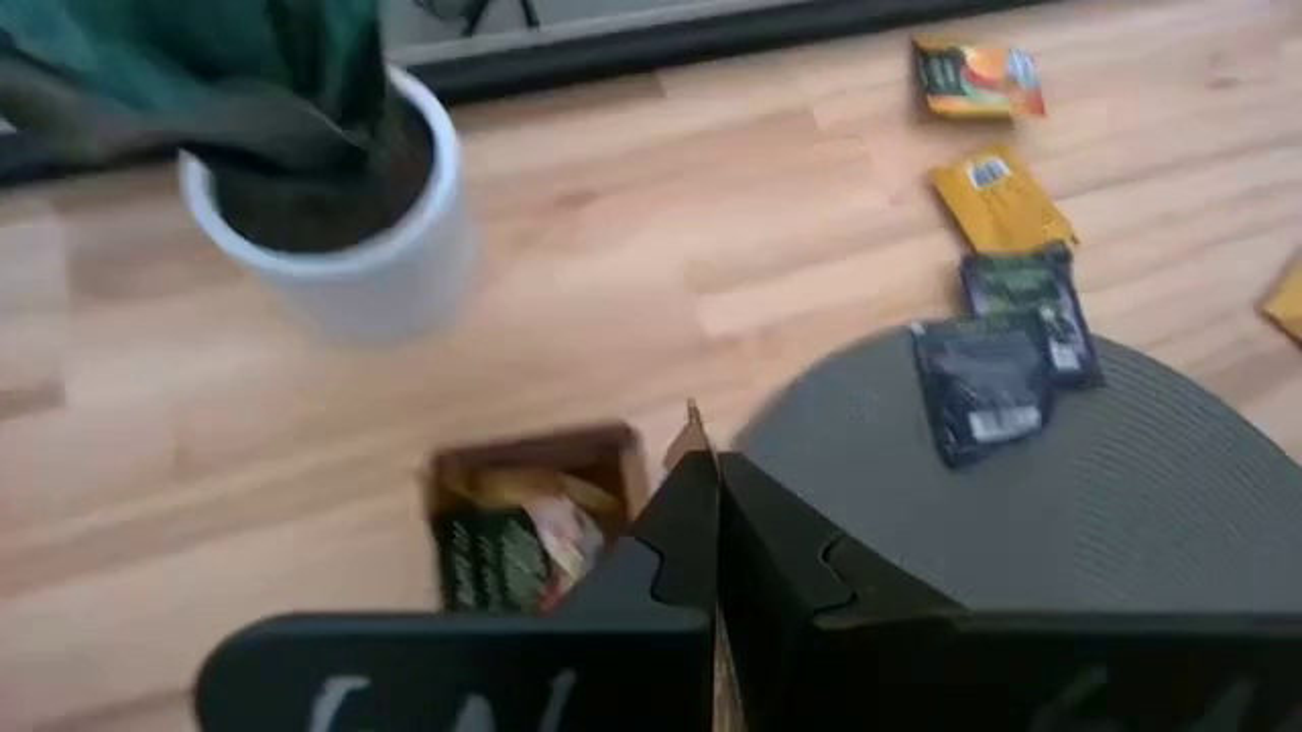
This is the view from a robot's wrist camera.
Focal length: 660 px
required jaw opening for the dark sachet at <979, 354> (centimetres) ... 5.8
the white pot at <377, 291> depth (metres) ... 0.250
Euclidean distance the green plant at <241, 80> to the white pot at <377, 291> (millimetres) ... 92
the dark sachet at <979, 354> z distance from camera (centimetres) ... 31.8
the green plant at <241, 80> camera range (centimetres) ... 17.1
